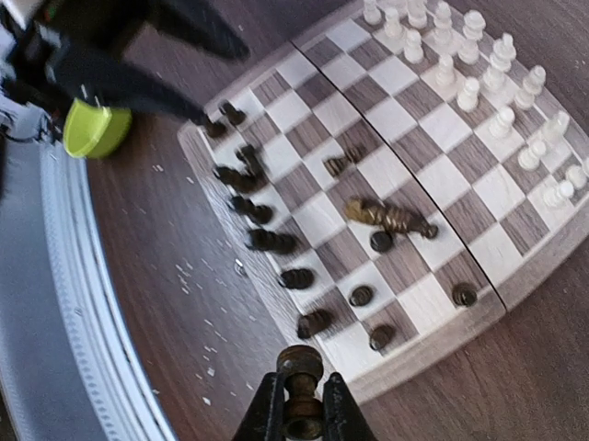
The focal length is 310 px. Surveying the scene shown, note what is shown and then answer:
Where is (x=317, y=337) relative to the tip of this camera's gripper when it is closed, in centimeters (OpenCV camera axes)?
(1.2, 3.0, 11.9)

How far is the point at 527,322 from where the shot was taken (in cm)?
18.4

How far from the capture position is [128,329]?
0.300 m

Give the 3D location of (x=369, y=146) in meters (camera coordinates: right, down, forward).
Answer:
(0.052, -0.053, 0.222)

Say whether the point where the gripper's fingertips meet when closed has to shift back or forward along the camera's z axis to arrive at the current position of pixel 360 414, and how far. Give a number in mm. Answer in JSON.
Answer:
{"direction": "back", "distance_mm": 26}

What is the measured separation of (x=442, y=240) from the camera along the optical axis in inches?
7.66

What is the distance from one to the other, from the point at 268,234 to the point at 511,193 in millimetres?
169

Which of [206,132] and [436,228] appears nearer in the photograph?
[436,228]

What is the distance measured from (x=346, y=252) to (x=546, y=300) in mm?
164

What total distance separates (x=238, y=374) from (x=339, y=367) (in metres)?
0.100

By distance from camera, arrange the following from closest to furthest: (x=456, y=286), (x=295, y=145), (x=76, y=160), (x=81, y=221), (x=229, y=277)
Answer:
(x=456, y=286)
(x=295, y=145)
(x=229, y=277)
(x=81, y=221)
(x=76, y=160)

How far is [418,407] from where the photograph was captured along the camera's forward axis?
19.9 cm

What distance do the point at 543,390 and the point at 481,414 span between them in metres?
0.055

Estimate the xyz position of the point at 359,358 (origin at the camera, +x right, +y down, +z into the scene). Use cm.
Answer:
(4.2, 9.7, 19.8)

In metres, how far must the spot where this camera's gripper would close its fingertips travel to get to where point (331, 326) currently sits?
0.121

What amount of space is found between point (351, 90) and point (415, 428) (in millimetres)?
276

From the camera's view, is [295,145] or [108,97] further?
[295,145]

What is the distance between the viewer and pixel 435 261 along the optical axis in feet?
0.635

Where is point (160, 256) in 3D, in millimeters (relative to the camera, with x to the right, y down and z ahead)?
(-142, 40, 299)

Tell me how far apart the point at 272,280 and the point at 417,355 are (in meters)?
0.117

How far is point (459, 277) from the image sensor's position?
0.186 m

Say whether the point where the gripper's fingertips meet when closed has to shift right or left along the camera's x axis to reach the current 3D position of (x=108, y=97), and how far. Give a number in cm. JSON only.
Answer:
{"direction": "left", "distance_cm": 10.5}

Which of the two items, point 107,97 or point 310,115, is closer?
point 107,97

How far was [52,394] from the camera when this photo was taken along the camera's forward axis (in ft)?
1.099

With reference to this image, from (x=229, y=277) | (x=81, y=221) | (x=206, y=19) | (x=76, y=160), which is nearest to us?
(x=206, y=19)

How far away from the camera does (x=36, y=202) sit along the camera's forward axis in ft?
1.375

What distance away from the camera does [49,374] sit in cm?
34.3
